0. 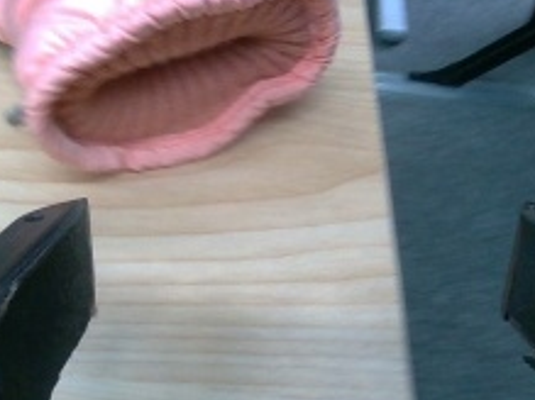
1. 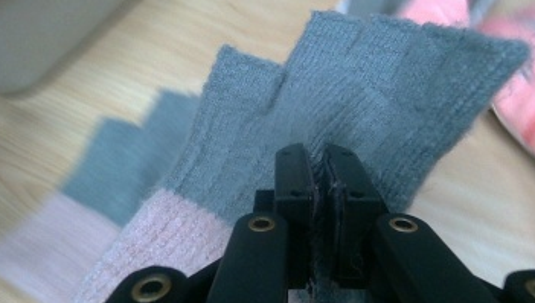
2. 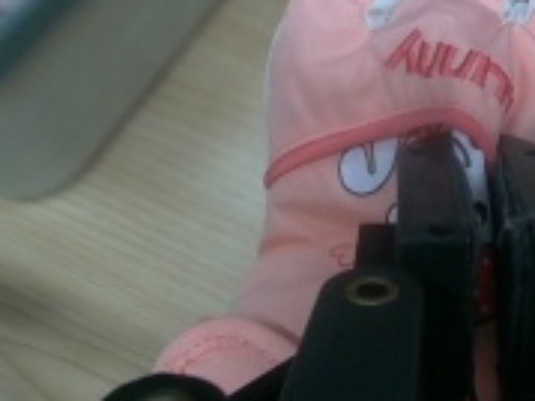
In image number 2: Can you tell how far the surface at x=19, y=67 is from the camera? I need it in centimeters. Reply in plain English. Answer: Depth: 22.6 cm.
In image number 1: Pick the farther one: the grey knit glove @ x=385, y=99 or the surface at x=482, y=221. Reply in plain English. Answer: The surface at x=482, y=221 is the farther one.
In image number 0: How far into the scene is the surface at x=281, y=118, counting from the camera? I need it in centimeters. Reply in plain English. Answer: The surface at x=281, y=118 sits about 18.8 cm away.
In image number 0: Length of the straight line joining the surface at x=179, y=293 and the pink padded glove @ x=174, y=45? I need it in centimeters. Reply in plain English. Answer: It comes to 6.5 cm.
